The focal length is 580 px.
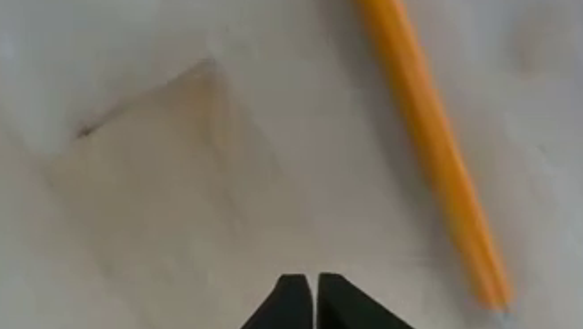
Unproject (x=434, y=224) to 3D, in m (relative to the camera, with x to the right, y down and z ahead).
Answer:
(0.031, 0.013, 0.126)

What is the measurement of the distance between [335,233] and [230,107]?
3.5 cm

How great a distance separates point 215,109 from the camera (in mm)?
120

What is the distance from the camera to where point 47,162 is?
0.395 feet

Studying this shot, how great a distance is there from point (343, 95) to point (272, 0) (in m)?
0.023

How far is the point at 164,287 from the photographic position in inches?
4.97

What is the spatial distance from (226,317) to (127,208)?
0.107 ft

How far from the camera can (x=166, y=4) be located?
0.116 meters

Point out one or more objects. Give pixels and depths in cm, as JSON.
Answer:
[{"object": "orange pencil", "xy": [416, 91], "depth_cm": 11.9}]

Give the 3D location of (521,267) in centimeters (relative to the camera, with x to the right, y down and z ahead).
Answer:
(5.1, 2.3, 12.8)

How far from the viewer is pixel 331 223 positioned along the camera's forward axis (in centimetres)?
12.5

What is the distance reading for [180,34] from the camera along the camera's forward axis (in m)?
0.117

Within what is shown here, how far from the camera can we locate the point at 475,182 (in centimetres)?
12.4

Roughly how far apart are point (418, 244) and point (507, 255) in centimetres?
2.0

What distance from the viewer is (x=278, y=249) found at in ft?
0.412
